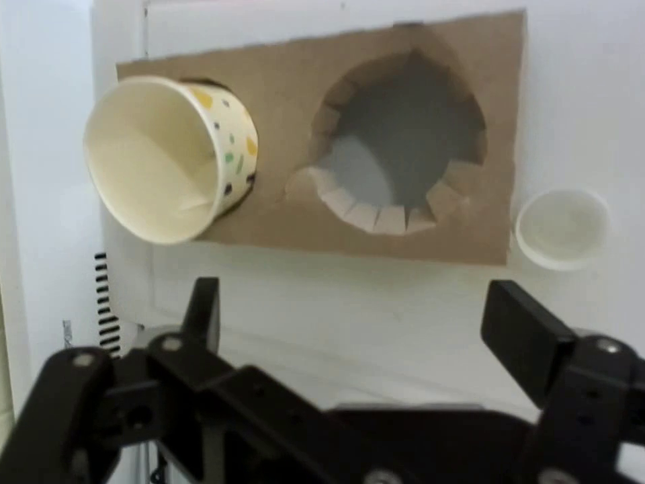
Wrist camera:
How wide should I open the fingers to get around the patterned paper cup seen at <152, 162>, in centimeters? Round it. 9 cm.
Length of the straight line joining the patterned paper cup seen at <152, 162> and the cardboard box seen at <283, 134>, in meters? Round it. 0.08 m.
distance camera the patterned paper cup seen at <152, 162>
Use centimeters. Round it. 29 cm.
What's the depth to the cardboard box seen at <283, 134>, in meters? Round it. 0.26 m.
